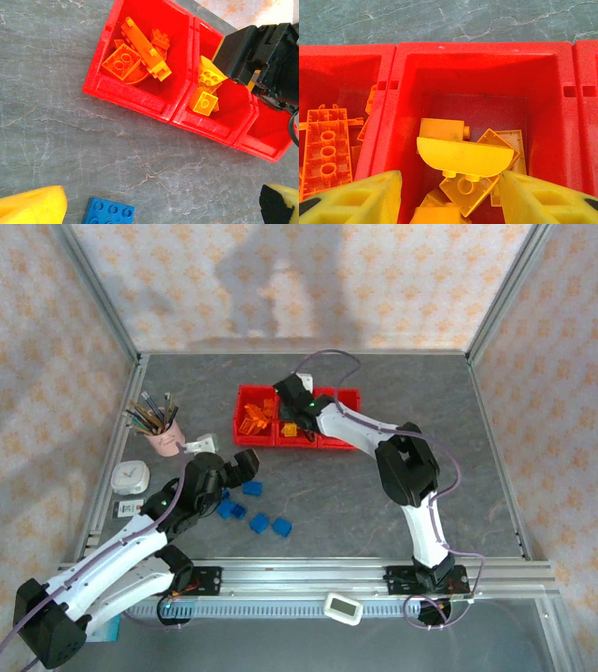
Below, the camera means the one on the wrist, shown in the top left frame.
Query: Is the blue rectangular plastic brick at 109,217 still farther away than 0.04 metres along the line the tool tip is pointing? Write 1 for yes and 0 for no.
Result: 1
Query: If the end effector should aim straight at the blue rectangular plastic brick at 109,217, what in-plane move is needed?
Result: I'd say 0.053 metres left and 0.105 metres down.
